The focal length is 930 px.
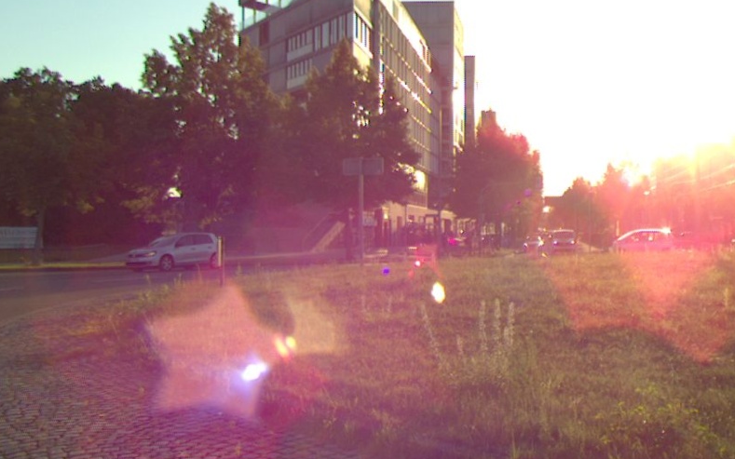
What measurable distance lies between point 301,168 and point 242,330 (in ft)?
140

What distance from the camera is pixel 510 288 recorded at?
15249mm

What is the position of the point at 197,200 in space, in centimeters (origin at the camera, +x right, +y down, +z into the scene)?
(-834, -145, 4807)

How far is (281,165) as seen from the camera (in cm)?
4772

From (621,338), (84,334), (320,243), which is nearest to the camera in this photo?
(621,338)

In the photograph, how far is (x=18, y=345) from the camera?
11658 millimetres

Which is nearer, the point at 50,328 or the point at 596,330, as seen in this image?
the point at 596,330

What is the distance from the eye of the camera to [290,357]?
8573 mm

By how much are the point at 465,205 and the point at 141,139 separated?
37589 millimetres

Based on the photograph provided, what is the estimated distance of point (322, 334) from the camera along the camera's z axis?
33.2ft

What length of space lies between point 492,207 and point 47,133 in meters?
35.6

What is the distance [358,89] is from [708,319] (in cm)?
4707

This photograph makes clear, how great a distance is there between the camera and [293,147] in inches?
2009

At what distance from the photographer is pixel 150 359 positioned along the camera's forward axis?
9326 millimetres

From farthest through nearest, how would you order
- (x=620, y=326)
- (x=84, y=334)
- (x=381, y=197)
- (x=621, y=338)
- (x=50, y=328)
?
(x=381, y=197) > (x=50, y=328) > (x=84, y=334) > (x=620, y=326) > (x=621, y=338)

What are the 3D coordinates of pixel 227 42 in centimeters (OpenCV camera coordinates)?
(-732, -979, 5092)

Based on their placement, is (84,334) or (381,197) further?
(381,197)

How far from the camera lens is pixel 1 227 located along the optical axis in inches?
3124

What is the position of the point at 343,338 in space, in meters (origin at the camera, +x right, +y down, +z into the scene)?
(-0.22, 1.10, 9.75)

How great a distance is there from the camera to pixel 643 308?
12.1 meters

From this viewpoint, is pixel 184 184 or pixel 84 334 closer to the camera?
pixel 84 334

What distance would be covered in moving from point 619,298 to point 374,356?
19.6ft

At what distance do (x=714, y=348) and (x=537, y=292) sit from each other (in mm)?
5909
